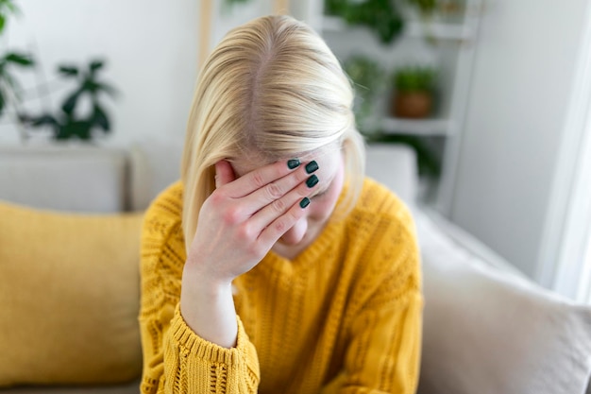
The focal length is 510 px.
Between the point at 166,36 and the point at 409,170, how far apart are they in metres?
1.19

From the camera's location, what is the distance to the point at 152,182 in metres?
1.37

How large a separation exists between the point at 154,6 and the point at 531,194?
61.5 inches

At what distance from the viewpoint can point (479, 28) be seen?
212 centimetres

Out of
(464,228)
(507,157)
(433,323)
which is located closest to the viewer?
(433,323)

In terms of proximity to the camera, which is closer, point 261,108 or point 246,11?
point 261,108

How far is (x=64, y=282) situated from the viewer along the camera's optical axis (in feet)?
3.59

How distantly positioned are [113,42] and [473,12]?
1.46 m

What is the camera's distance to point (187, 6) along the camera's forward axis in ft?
6.78

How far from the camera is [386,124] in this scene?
2230 mm

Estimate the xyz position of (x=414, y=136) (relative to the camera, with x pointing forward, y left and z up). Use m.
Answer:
(2.45, -0.57, 0.29)

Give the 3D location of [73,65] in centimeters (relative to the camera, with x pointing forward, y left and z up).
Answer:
(186, 81, 48)

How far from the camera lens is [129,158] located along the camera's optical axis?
4.52 feet

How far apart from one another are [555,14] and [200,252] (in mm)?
1447

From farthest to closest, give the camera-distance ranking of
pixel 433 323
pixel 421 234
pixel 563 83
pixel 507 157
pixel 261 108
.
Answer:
pixel 507 157 > pixel 563 83 > pixel 421 234 > pixel 433 323 > pixel 261 108

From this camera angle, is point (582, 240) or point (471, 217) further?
point (471, 217)

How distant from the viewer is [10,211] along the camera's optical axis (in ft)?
3.70

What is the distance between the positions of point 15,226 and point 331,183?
73 cm

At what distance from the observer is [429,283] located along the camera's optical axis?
1117mm

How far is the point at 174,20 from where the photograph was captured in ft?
6.77

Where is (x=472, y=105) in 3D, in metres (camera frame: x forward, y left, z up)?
(2.16, -0.75, 0.39)

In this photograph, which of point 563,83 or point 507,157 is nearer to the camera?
point 563,83

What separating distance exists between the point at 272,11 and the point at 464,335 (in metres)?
1.59
